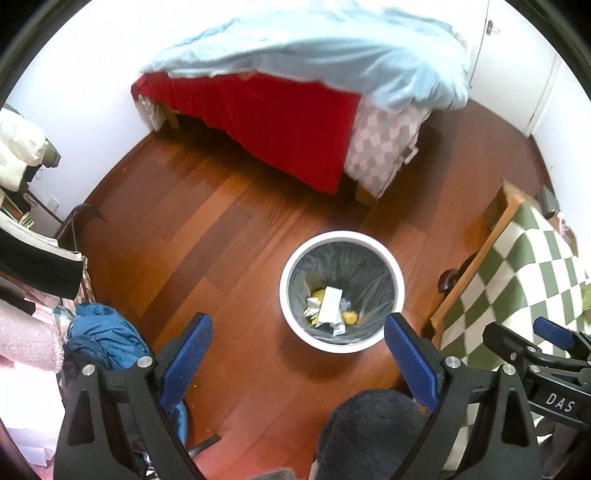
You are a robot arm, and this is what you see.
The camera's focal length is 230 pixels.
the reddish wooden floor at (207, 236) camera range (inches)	32.1
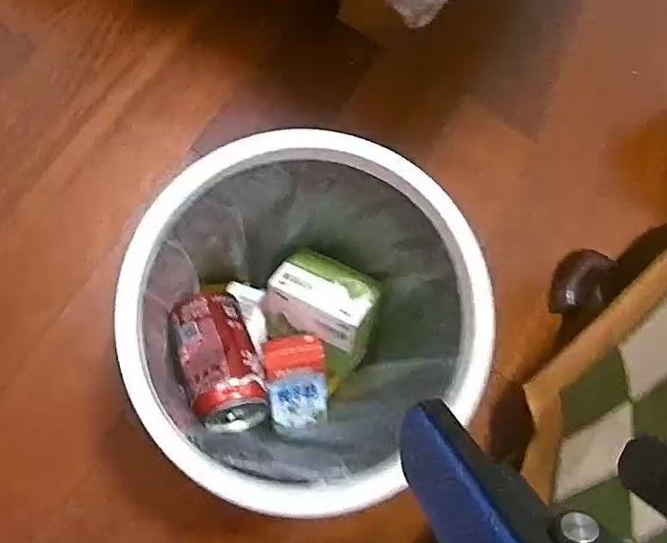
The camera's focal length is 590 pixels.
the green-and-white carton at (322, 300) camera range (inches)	19.0
